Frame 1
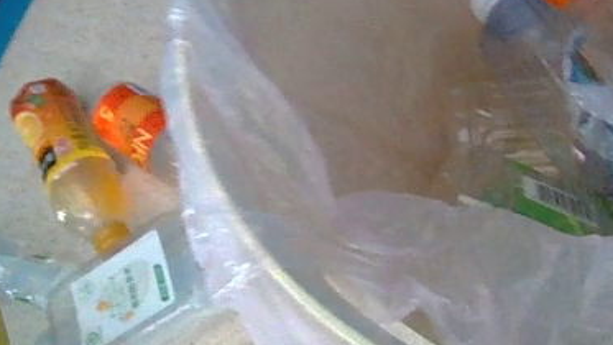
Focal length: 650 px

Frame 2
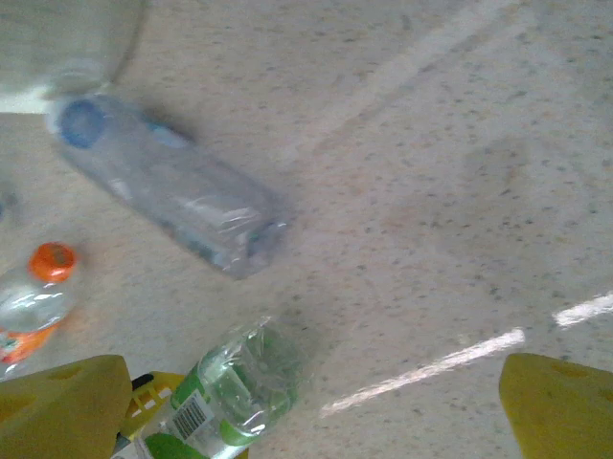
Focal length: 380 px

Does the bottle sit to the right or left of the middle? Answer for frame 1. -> left
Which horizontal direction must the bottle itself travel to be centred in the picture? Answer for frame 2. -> right
